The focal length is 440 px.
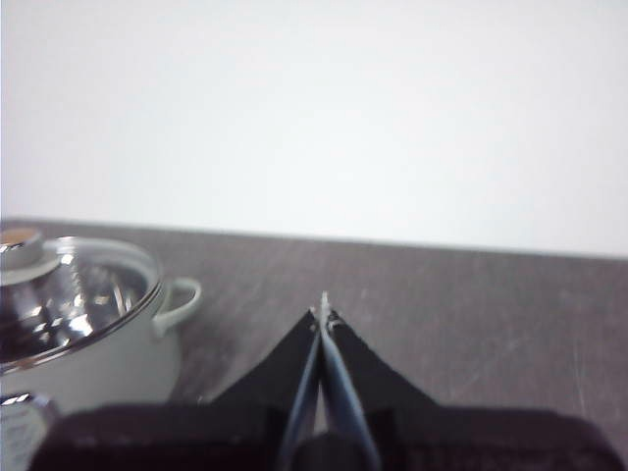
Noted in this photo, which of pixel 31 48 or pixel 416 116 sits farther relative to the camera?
pixel 31 48

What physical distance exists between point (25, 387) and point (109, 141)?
66.1cm

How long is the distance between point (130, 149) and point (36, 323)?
47.7 cm

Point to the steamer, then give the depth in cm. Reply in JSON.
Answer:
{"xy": [88, 353], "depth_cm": 34.8}

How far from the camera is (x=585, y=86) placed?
67.6 centimetres

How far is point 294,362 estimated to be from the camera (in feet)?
0.310

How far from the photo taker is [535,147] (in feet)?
2.378

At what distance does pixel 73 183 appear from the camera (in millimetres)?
937

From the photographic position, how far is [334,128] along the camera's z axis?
2.558 feet

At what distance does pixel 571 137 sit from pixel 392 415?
0.776m

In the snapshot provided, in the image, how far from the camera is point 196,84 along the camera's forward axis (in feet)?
2.612

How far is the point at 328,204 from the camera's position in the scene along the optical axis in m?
0.841

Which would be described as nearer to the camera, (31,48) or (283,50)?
(283,50)

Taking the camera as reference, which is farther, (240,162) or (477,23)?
(240,162)

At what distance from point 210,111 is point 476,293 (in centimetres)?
55.7

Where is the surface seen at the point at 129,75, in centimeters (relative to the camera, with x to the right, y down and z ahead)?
(-35.3, -29.1, 81.3)

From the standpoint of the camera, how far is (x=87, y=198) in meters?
0.945

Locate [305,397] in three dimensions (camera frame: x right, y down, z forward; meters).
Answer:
(-0.004, 0.036, 0.097)
